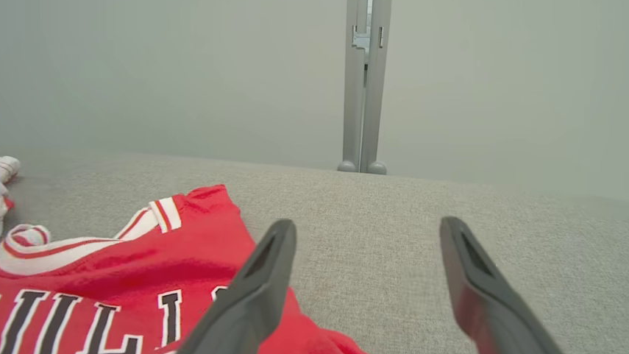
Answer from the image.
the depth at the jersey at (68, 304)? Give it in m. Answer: Roughly 0.192 m.
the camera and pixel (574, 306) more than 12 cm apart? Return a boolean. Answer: True
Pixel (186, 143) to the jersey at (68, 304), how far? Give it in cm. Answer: ~66.2 cm
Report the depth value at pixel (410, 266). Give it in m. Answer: It's about 0.279 m away.
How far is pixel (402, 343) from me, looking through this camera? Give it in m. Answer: It's roughly 0.216 m from the lens.
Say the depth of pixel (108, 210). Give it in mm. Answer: Pixel (108, 210) sits about 353 mm away.
